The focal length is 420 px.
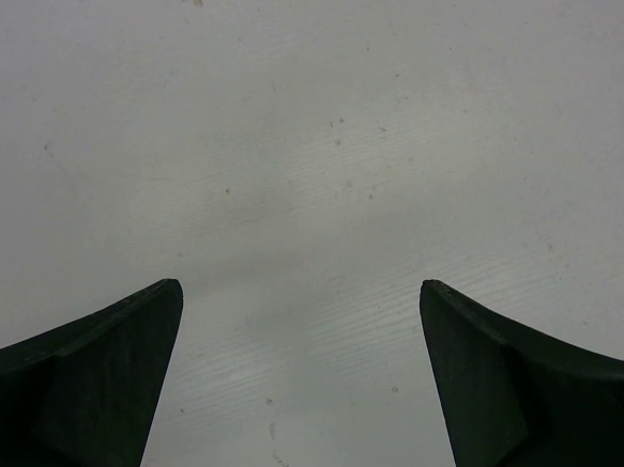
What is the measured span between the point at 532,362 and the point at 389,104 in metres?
0.255

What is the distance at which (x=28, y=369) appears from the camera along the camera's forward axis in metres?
0.071

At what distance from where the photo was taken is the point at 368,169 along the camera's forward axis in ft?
0.984

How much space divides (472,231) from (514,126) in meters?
0.084

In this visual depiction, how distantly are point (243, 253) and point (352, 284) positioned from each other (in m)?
0.081

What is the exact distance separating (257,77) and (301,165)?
0.221 feet

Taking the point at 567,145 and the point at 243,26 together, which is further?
the point at 567,145

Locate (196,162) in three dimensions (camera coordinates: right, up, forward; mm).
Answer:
(-79, 48, 289)

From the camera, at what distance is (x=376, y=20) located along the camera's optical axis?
0.980 feet

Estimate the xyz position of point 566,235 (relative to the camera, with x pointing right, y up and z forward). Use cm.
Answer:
(19.4, -0.2, 31.5)

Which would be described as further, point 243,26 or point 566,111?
point 566,111

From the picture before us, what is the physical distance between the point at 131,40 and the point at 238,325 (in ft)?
0.682

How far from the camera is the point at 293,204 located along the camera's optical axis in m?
0.296

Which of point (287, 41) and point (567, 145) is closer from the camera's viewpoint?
point (287, 41)

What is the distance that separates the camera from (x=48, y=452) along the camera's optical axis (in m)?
0.076

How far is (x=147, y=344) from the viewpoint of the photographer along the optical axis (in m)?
0.120

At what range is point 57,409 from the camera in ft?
0.257

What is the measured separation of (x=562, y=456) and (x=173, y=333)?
0.118m

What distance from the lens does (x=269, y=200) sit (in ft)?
0.965

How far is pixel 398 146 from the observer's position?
11.88 inches

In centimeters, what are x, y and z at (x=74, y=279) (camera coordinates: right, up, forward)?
(-16.2, -3.1, 28.3)
